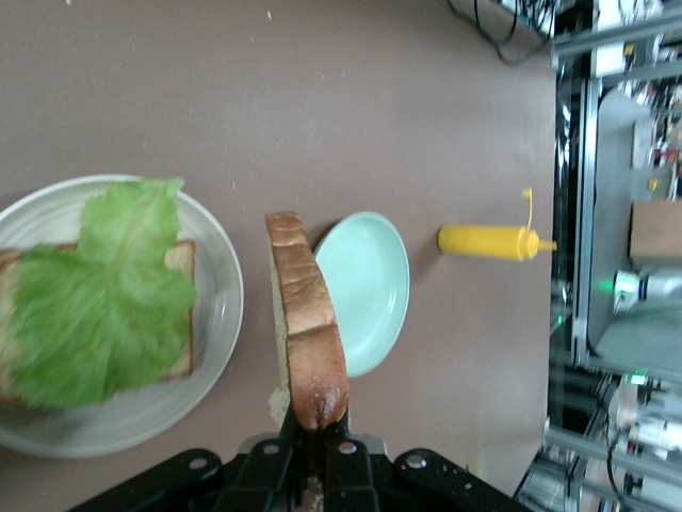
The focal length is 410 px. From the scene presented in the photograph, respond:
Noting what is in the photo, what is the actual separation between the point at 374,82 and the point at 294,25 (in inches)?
5.66

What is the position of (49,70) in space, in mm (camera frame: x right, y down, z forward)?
(-200, -129, 278)

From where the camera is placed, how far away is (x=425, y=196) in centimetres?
66.4

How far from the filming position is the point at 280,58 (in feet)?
1.392

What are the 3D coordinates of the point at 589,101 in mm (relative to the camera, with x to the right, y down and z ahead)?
(995, -643, 1660)

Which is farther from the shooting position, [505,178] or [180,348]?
[505,178]

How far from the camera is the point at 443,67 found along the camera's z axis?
67.8 cm

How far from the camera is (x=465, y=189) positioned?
772mm

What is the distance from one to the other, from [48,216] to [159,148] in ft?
0.332

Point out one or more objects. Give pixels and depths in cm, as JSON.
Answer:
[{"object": "lettuce", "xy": [96, 289], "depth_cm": 28.1}, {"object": "held slice", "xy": [307, 319], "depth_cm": 14.6}, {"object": "plate", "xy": [220, 309], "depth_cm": 37.7}]

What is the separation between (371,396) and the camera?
58.9 cm

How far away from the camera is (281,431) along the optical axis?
0.131 metres

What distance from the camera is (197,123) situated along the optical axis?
0.361 metres

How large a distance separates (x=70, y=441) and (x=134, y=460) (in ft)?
0.223

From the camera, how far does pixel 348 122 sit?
1.676 ft

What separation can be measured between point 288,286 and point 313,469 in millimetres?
66

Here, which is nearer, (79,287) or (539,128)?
(79,287)

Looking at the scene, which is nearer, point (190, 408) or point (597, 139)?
point (190, 408)
